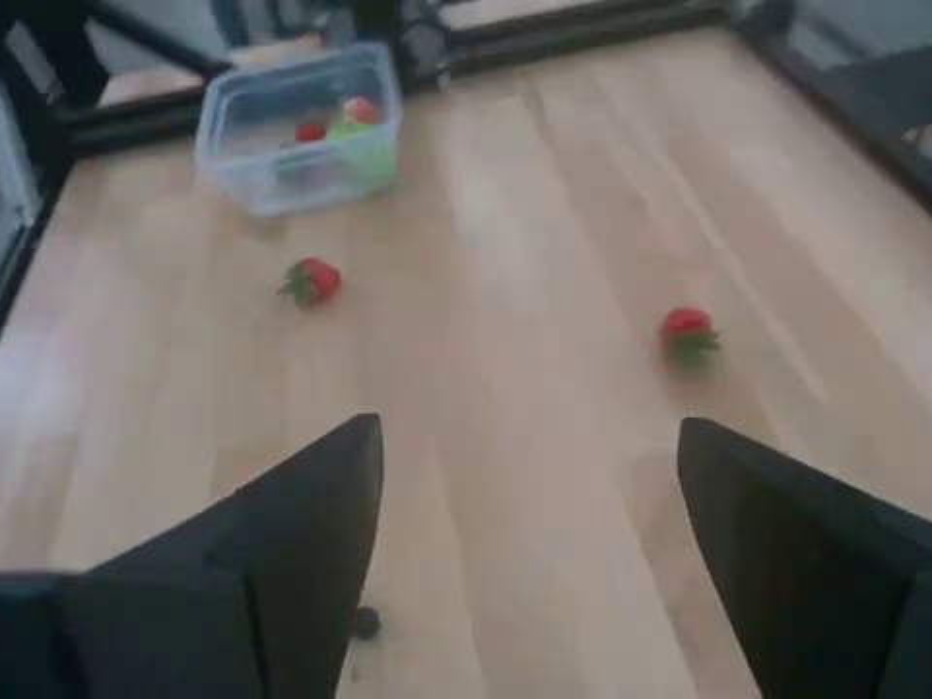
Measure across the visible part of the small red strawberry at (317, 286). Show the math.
Physical size ≈ 3.9 cm
Opposite edges: (290, 270), (333, 296)
Apparent size = √((333 - 290)² + (296 - 270)²) = 50 px
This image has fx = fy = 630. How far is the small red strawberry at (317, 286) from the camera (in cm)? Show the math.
Distance = focal length × physical size / apparent size = 630 × 3.9 / 50 = 49.1 cm
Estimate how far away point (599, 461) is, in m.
0.368
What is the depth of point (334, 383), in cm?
43.0
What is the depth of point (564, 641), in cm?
30.6
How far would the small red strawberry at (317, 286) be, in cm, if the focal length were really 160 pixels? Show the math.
Distance = focal length × physical size / apparent size = 160 × 3.9 / 50 = 12.5 cm
